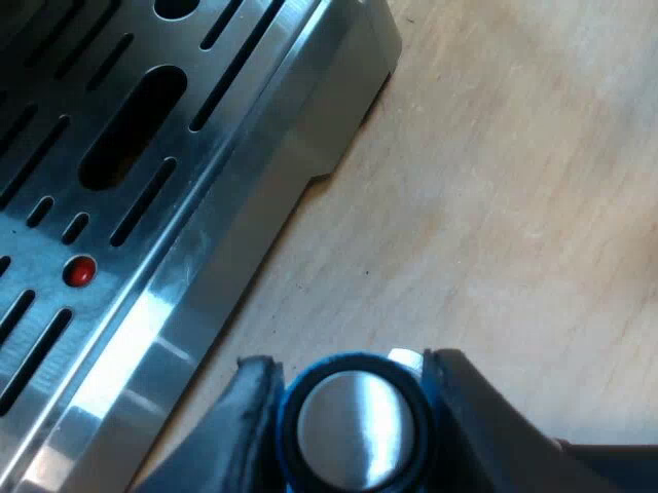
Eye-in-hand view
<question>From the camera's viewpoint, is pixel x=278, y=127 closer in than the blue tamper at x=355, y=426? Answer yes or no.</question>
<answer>no</answer>
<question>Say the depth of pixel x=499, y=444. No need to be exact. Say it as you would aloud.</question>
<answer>eight centimetres</answer>
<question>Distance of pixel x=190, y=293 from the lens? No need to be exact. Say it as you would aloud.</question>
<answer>twenty centimetres</answer>
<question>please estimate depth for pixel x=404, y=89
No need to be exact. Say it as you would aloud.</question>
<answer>twenty-nine centimetres</answer>
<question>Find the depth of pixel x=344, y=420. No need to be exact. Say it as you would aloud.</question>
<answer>ten centimetres</answer>
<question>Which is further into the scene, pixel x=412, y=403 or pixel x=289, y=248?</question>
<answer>pixel x=289, y=248</answer>
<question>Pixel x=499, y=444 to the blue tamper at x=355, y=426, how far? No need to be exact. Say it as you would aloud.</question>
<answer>two centimetres</answer>
